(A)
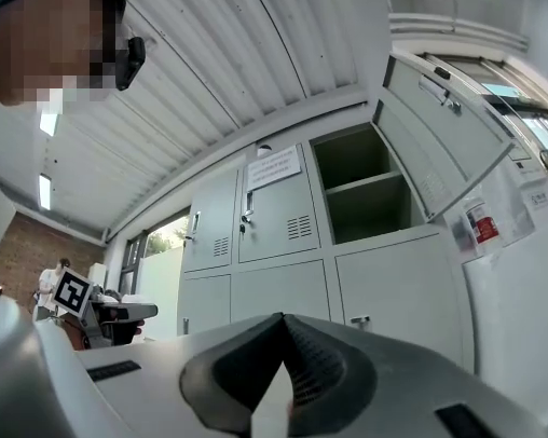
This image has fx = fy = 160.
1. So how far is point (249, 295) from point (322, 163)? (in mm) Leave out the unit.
585
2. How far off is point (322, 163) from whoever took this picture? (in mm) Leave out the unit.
673
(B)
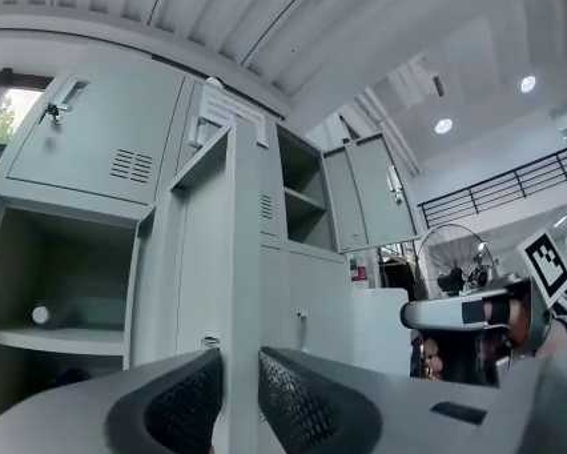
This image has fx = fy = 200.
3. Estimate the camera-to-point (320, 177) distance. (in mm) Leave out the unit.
852
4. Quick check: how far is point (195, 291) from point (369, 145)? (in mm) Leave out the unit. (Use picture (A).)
882
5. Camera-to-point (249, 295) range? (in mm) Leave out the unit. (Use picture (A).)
435
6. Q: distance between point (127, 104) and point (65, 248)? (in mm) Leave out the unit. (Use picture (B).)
430
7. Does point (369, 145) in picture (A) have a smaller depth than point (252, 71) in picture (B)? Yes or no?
Yes.
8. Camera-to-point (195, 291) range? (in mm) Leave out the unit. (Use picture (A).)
537
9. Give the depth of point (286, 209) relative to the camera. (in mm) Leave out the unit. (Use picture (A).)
501
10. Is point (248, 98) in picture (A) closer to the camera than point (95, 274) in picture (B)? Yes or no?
No.
